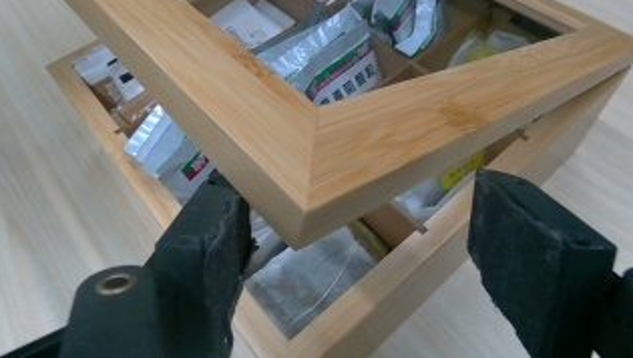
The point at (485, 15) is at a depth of 25 cm.
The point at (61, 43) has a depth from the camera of 39 cm.
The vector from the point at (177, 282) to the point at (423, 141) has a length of 6 cm.
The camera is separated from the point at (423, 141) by 10 cm.
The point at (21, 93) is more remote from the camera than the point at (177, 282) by 28 cm.
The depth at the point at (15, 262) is 27 cm.
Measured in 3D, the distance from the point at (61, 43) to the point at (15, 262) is 21 cm.
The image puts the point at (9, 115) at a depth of 34 cm.
